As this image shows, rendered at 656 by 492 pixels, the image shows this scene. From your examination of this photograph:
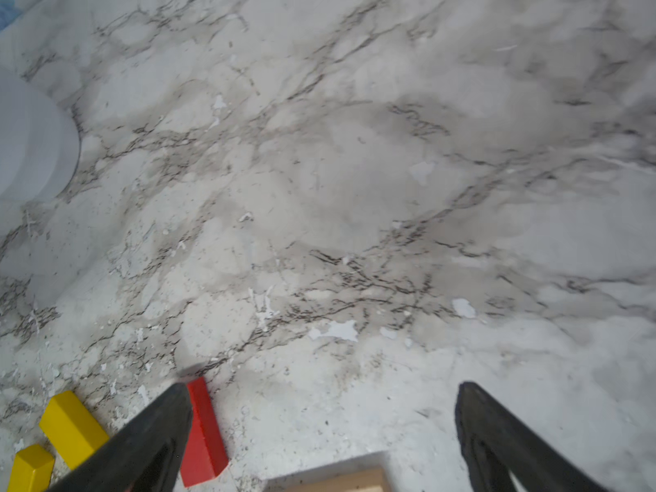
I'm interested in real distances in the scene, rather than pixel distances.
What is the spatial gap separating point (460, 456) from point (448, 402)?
2.7 cm

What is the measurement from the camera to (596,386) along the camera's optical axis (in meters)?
0.147

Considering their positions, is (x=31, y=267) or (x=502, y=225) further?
(x=31, y=267)

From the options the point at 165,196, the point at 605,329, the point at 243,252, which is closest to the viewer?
the point at 605,329

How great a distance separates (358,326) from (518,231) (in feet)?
0.347

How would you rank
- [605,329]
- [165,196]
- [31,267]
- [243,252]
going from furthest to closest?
[31,267], [165,196], [243,252], [605,329]

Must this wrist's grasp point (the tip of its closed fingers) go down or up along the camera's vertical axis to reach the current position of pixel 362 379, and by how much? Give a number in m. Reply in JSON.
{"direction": "down", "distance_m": 0.029}

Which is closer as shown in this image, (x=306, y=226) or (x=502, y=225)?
(x=502, y=225)

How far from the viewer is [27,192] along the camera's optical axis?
231 millimetres

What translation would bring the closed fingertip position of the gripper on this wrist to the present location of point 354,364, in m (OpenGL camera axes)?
(0.020, -0.021, -0.083)

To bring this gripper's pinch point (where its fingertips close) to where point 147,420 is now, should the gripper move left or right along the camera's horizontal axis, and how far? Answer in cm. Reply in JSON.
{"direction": "left", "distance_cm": 4.7}

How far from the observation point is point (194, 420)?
18.8cm

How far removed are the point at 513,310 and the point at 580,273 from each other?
37 millimetres

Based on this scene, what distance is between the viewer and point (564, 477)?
0.063m

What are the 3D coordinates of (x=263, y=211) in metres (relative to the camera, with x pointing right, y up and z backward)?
(-0.048, 0.024, -0.202)

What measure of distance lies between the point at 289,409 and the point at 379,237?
125mm

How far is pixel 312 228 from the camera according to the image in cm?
19.2

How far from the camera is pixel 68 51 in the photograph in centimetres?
27.1

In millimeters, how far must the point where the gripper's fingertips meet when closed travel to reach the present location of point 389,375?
91

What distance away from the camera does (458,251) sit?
16.8 cm

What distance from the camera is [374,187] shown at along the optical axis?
0.183 m

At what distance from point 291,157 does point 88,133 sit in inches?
8.57

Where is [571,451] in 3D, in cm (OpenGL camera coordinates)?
(12.5, -9.9, -14.8)

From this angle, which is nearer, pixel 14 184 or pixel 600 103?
pixel 600 103

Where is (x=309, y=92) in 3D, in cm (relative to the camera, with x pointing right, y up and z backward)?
(-1.4, 10.5, -19.9)

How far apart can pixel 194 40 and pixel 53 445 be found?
0.341 m

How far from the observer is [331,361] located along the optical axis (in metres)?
0.182
